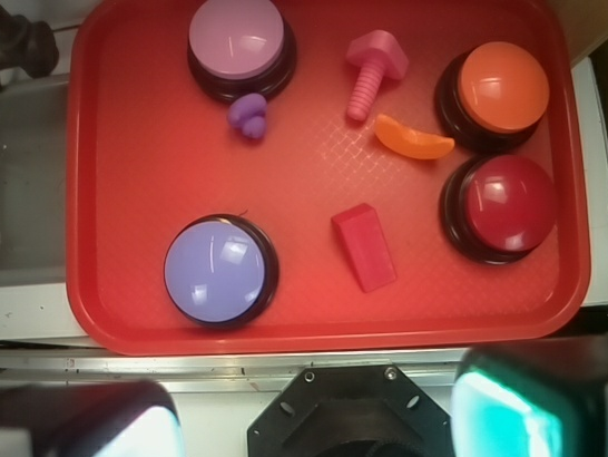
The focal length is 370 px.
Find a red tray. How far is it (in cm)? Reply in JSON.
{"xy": [104, 324], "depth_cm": 27.8}
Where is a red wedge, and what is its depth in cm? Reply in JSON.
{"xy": [365, 245], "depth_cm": 27.5}
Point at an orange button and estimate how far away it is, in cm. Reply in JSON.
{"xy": [493, 94], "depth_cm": 25.5}
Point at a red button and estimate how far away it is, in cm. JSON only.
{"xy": [501, 205], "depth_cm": 25.7}
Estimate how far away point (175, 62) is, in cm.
29.1
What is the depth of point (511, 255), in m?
0.268
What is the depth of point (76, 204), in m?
0.275
